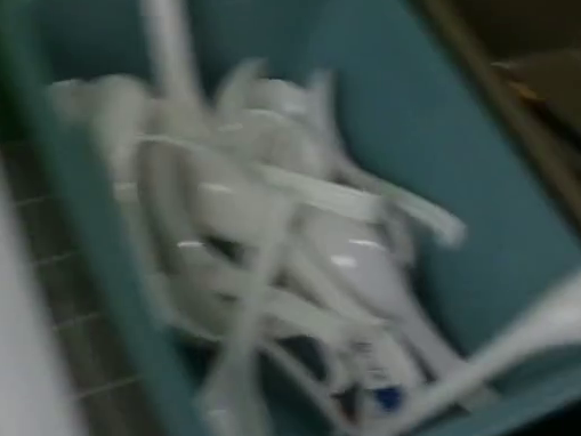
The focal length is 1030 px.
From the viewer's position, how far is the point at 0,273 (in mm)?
346

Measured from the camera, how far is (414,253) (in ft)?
1.84

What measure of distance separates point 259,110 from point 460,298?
160 millimetres

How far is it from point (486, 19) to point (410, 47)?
0.527 ft

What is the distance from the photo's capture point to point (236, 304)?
507 mm

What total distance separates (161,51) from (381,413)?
22.1 centimetres

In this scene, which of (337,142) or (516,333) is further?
(337,142)

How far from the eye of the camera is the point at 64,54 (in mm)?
537

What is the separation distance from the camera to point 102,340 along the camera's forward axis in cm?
51.2

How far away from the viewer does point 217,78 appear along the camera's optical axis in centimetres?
61.1

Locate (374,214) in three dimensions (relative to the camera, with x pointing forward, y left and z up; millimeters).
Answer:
(541, -44, 2)

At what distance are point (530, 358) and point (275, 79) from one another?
0.786 feet

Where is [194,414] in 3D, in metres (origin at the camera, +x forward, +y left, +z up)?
(0.389, 0.036, -0.075)

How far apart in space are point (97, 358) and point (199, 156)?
0.383 feet

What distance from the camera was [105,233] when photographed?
0.42 m

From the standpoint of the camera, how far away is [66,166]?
0.44 meters

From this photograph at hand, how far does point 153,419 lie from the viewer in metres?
0.49

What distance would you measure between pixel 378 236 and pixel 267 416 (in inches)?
4.43

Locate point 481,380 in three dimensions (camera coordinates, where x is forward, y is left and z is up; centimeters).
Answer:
(48.0, -9.0, -7.7)
